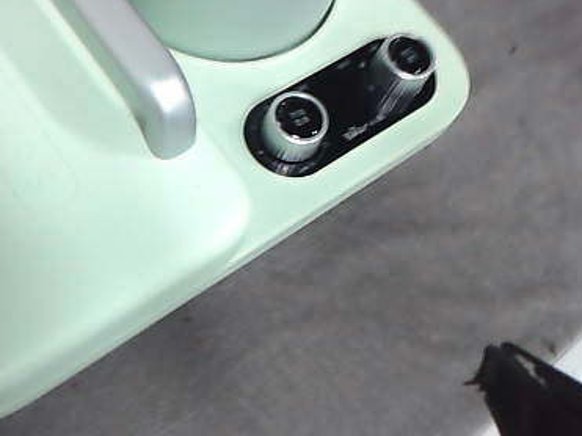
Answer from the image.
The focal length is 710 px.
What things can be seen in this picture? A pale green appliance with a silver handle and two knobs on a black panel, a grey surface, and a dark gripper tip at the edge.
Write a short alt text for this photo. Close-up from above of a mint-green appliance's control knobs and handle against a grey surface.
Which object, point (x=127, y=176) or point (x=537, y=5), has more distance to the camera? Answer in a sentence. Of point (x=127, y=176) and point (x=537, y=5), the camera is farther from point (x=537, y=5).
Tell me the distance from the camera to the dial at pixel (x=300, y=116). I need it in cm. Answer in a sentence. Looking through the camera, the dial at pixel (x=300, y=116) is about 37.4 cm away.
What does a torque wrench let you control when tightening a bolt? How much torque is applied
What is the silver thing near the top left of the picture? It is a rounded handle on the pale green appliance.
